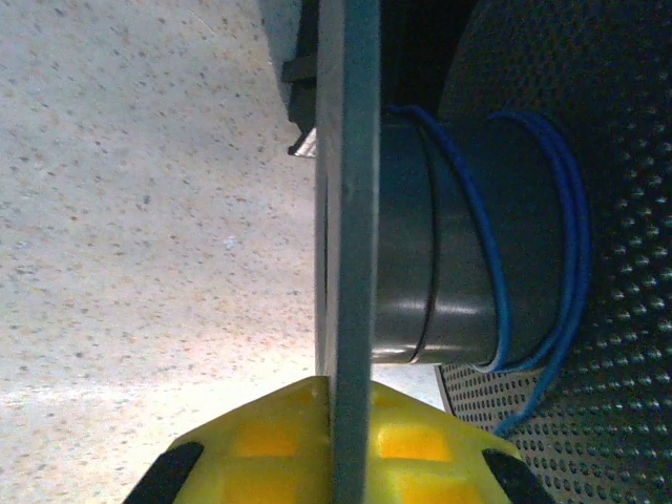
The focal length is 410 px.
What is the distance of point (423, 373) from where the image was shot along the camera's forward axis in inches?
18.41

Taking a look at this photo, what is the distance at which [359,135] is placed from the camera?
0.142 feet

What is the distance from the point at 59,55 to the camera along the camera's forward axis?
8.48 inches

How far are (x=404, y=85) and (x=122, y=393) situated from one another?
0.32 metres

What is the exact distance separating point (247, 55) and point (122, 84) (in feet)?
0.27

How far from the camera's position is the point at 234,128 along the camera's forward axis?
0.917ft

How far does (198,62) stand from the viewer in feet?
0.84

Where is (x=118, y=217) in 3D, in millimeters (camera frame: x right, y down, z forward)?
(-134, -21, 249)

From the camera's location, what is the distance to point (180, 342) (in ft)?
0.95

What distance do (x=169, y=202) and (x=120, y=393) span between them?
13.3 cm

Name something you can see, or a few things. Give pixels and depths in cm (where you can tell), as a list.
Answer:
- blue cable (502, 305)
- grey flange (347, 210): 4.4 cm
- hub (441, 242)

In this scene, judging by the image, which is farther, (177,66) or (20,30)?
(177,66)

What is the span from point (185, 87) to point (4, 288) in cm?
15.5

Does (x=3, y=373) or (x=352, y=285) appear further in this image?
(x=3, y=373)

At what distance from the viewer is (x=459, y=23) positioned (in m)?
0.30

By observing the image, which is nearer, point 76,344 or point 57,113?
point 57,113

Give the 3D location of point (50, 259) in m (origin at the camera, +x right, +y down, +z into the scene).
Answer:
(-0.164, 0.005, 0.233)

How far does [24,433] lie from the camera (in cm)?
24.4
